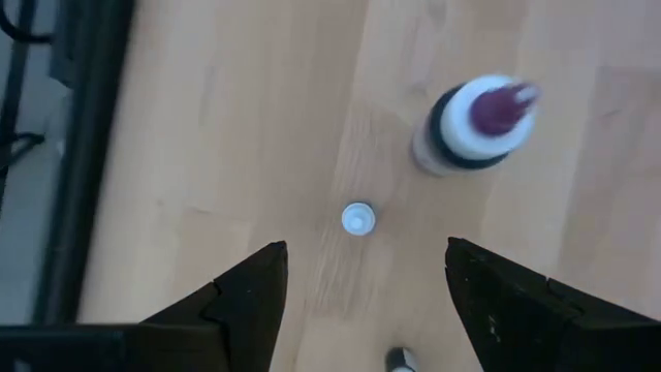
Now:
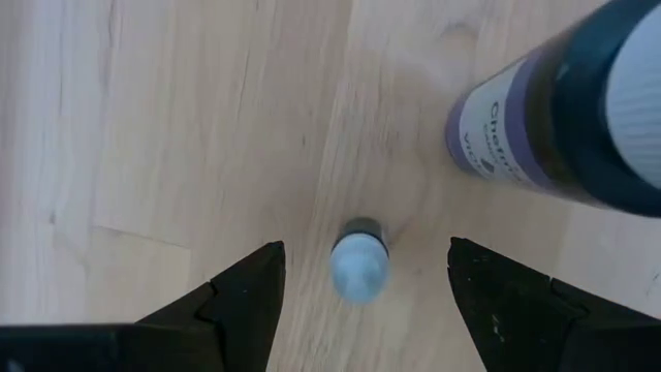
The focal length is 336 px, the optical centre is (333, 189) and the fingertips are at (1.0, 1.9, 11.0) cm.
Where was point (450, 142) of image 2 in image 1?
[412, 153]
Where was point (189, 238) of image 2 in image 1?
[249, 213]
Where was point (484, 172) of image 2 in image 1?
[437, 170]
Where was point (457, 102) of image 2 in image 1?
[416, 131]
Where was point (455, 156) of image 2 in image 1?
[418, 162]
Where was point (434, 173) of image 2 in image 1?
[404, 171]
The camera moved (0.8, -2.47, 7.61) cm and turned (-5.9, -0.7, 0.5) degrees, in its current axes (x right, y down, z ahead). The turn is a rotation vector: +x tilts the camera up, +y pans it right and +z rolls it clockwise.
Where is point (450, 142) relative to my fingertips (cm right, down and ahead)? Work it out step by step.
Match in image 1: (412, 153)
Lens distortion: small
Without the rotation = (412, 153) rotated by (5.9, 0.7, -0.5) degrees = (417, 117)
Shift in x = 417 - 450 = -33 px
Pixels from centre = 417 - 333 = 84 px
Depth = (focal length · move right - pixels from centre · move ahead) / shift = (336 · 0.8 - 84 · 7.61) / (-33) = (268.8 - 639.24) / (-33) = -370.44 / (-33) = 11.2 cm
Right of the camera = (x - centre x) · depth / focal length = (450 - 333) · 11.2 / 336 = 3.9 cm
Down from the camera = (y - centre y) · depth / focal length = (142 - 189) · 11.2 / 336 = -1.6 cm
Offset = (right, down, depth) - fingertips = (3.9, -1.6, 11.2) - (1.0, 1.9, 11.0) = (2.9, -3.5, 0.2) cm
Between the fingers? no
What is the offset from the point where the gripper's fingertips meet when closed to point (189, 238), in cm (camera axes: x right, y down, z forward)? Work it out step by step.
Match in image 1: (249, 213)
Lens distortion: small
Without the rotation = (249, 213) rotated by (5.9, 0.7, -0.5) degrees = (254, 179)
Shift in x = 254 - 189 = 65 px
Pixels from centre = 254 - 333 = -79 px
Depth = (focal length · move right - pixels from centre · move ahead) / shift = (336 · 0.8 - (-79) · 7.61) / 65 = (268.8 - (-601.19)) / 65 = 869.99 / 65 = 13.4 cm
Right of the camera = (x - centre x) · depth / focal length = (189 - 333) · 13.4 / 336 = -5.7 cm
Down from the camera = (y - centre y) · depth / focal length = (238 - 189) · 13.4 / 336 = 2.0 cm
Offset = (right, down, depth) - fingertips = (-5.7, 2.0, 13.4) - (1.0, 1.9, 11.0) = (-6.7, 0.1, 2.4) cm
Between the fingers? no
